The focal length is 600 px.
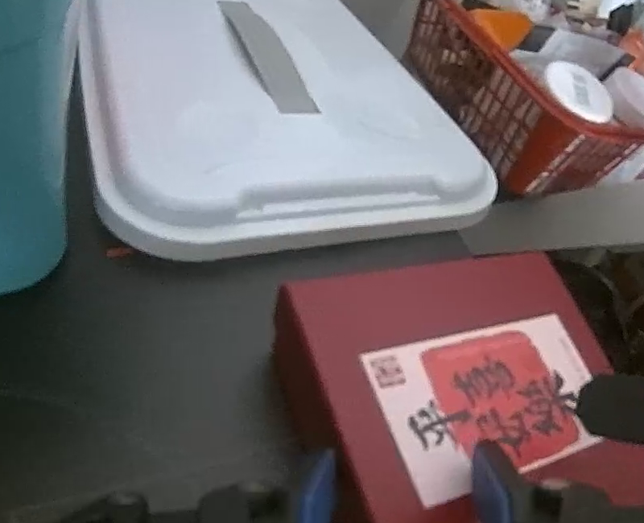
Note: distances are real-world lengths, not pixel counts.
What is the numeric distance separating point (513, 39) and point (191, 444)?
0.36 m

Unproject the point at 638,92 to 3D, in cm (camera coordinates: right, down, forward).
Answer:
(20.9, -12.0, 35.5)

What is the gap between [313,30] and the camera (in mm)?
363

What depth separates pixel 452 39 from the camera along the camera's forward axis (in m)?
0.40

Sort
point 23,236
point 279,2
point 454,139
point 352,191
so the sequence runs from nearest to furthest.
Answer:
point 23,236
point 352,191
point 454,139
point 279,2

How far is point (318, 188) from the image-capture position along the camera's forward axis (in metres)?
0.25

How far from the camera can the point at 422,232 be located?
278mm

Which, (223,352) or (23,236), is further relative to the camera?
(223,352)

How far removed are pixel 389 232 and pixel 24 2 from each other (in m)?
0.18

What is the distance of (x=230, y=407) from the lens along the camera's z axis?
20.5cm

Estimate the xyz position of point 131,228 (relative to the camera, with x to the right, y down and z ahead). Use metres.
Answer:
(-0.074, -0.014, 0.224)

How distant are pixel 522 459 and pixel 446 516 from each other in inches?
1.26

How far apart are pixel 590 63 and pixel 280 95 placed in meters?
0.22

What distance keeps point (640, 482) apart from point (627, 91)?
0.28 meters

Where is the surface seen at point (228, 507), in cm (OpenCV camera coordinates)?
(-1.6, 4.0, 9.2)

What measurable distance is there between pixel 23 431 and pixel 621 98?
37.8 cm

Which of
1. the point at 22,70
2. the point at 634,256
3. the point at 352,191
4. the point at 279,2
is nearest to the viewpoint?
the point at 22,70

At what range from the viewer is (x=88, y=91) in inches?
10.61

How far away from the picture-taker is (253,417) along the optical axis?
20.5 centimetres

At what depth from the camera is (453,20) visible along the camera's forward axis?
1.243 ft

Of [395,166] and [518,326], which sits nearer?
[518,326]

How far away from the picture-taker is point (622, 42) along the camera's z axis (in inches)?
17.71

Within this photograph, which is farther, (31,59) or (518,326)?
(518,326)
